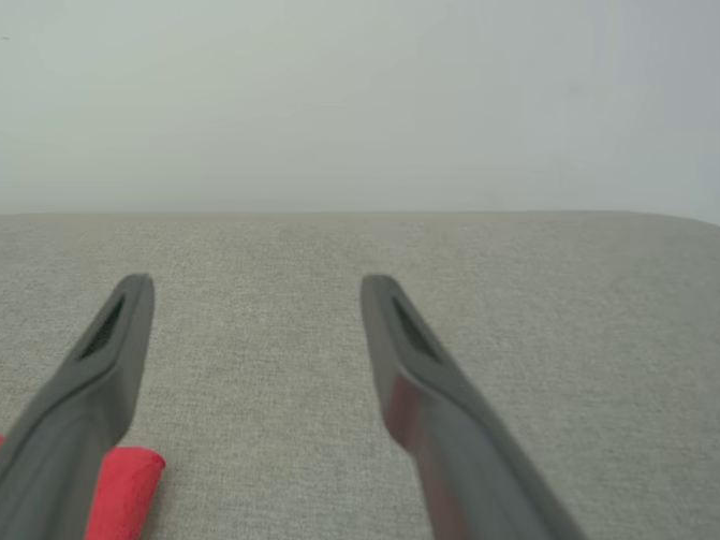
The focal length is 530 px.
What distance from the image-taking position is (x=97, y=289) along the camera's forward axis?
1.227 ft

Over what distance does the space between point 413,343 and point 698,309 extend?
36.9 centimetres

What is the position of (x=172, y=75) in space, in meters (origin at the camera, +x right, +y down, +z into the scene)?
(-0.220, -0.232, 0.593)

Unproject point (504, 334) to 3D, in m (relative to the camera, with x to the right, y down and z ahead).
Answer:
(0.089, 0.040, 0.355)

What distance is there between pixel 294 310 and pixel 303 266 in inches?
2.29

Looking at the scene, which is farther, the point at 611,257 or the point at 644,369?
the point at 611,257

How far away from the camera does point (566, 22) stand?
1.934 feet

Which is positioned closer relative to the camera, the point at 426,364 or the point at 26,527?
the point at 26,527

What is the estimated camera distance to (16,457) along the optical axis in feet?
0.202

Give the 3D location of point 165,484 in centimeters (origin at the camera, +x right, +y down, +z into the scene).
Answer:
(-9.4, 10.6, 24.7)

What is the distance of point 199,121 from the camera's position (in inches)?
24.56

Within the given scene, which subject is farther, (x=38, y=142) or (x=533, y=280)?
(x=38, y=142)

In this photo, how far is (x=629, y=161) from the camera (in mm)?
674

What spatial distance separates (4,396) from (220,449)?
142mm

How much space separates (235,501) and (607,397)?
20.8 cm

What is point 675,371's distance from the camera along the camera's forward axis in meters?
0.339

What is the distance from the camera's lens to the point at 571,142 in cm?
66.0

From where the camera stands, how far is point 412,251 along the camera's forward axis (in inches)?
17.37

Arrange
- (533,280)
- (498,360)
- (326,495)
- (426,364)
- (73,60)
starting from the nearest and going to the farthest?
(426,364) < (326,495) < (498,360) < (533,280) < (73,60)

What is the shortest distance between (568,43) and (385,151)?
21.7 cm

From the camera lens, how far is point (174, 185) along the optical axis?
2.187 feet

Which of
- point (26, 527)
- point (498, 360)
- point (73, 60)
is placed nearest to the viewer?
point (26, 527)

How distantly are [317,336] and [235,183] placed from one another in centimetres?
38.7
